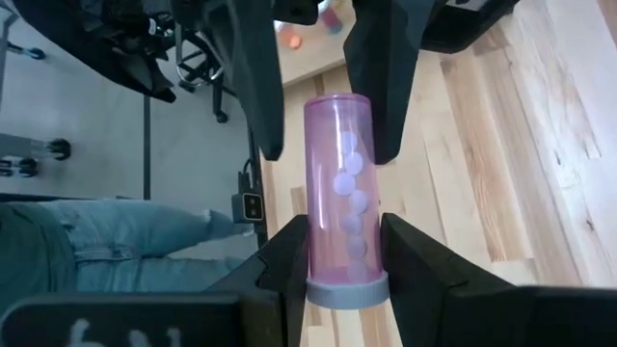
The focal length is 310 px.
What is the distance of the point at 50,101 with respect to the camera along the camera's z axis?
2.87 metres

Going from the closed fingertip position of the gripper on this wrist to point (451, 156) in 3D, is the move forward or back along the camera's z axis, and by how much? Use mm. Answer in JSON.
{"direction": "forward", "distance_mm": 298}

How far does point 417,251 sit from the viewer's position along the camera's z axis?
7.5 cm

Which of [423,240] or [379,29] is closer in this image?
[423,240]

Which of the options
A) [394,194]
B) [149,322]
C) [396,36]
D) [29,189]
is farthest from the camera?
[29,189]

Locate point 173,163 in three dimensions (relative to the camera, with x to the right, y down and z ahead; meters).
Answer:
(-0.866, -0.078, 1.927)

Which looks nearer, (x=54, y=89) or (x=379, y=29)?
(x=379, y=29)

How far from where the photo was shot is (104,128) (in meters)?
2.37

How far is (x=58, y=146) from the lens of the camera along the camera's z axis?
98.19 inches

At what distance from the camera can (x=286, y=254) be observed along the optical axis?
0.252 ft

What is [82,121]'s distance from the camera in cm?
253.6

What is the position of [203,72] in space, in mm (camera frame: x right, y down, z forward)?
(-628, -595, 1791)

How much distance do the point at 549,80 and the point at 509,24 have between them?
0.09m

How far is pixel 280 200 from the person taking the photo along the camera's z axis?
52.4 cm

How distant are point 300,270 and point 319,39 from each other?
1.514 feet

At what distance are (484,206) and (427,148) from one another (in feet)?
0.33

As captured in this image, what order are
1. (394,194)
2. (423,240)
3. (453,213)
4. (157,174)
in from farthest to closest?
(157,174), (394,194), (453,213), (423,240)

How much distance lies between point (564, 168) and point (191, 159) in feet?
5.94

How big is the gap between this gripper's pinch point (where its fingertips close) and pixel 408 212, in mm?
337

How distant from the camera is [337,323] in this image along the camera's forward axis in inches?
17.53

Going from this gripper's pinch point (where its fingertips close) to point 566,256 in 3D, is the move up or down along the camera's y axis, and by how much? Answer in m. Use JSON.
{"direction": "down", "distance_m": 0.070}

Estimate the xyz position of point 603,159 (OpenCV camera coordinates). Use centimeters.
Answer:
(31.5, -1.8, 33.5)

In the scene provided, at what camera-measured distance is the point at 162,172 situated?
1.96 metres

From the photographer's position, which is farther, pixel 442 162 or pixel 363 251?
pixel 442 162

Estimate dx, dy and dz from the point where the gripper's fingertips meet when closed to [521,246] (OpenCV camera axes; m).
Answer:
(0.230, 0.063, 0.248)

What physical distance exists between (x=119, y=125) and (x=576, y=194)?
2612 mm

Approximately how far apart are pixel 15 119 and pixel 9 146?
126.2 centimetres
